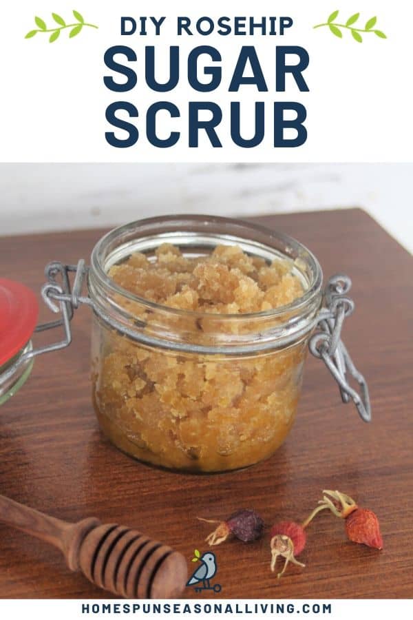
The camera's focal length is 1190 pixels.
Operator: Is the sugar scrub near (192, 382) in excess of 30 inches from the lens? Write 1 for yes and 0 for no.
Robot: 0
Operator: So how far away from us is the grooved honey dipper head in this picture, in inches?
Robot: 14.5 inches
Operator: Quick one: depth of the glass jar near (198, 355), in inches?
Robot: 15.6 inches
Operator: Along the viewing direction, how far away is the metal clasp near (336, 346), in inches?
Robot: 16.4 inches
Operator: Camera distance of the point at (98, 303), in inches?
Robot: 16.3 inches
